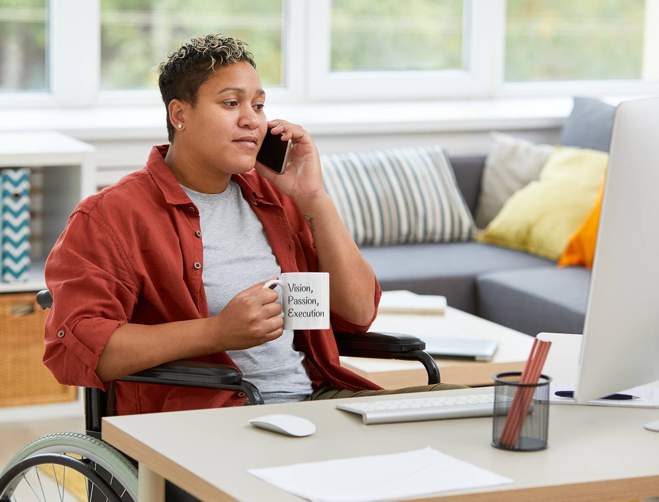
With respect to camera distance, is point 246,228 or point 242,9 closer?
point 246,228

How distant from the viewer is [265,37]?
7210 mm

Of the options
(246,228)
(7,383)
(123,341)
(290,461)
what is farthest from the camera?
(7,383)

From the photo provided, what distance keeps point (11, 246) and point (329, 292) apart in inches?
97.1

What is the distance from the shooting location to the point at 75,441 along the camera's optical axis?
2410 mm

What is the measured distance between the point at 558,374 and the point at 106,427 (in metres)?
0.80

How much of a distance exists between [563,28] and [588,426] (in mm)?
6315

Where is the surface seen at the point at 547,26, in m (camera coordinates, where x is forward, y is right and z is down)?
(8.13, 1.14, -1.17)

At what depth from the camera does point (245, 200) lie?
10.3ft

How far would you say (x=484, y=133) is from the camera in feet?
24.2

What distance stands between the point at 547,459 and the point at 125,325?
3.14 feet

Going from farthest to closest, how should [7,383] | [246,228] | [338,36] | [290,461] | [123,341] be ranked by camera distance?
1. [338,36]
2. [7,383]
3. [246,228]
4. [123,341]
5. [290,461]

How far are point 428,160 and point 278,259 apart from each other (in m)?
3.79

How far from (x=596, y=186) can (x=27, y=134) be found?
227 cm

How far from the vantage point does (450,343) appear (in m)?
3.97

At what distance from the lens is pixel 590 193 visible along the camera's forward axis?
247 inches

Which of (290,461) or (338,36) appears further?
(338,36)

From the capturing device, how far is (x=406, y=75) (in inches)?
304

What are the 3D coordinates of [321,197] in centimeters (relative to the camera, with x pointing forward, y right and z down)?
(316, -2, -11)

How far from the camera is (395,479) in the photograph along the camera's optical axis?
1.71 m

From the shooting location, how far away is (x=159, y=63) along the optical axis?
310cm

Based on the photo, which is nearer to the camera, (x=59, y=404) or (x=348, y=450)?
(x=348, y=450)

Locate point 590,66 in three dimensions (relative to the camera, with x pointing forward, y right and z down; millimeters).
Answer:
(8394, 1405, -996)
